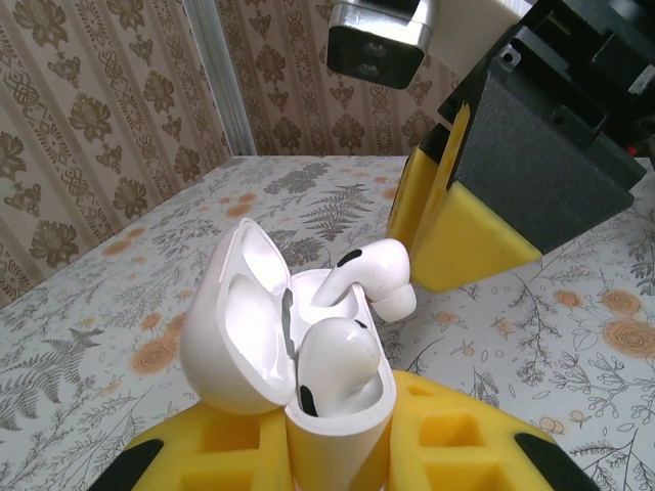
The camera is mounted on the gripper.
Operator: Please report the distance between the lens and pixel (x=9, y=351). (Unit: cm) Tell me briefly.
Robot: 42 cm, roughly.
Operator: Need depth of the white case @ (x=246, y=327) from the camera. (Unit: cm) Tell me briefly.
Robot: Somewhere near 7 cm.
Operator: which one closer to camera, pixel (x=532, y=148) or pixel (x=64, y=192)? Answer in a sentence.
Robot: Pixel (x=532, y=148) is the nearer one.
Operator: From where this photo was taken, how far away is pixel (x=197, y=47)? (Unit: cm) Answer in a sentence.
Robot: I'd estimate 77 cm.
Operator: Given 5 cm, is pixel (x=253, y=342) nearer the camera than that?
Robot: No
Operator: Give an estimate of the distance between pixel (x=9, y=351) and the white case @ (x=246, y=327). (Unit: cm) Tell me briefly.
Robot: About 48 cm apart.
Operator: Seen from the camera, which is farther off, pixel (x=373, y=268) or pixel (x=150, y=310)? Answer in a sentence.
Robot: It's pixel (x=150, y=310).
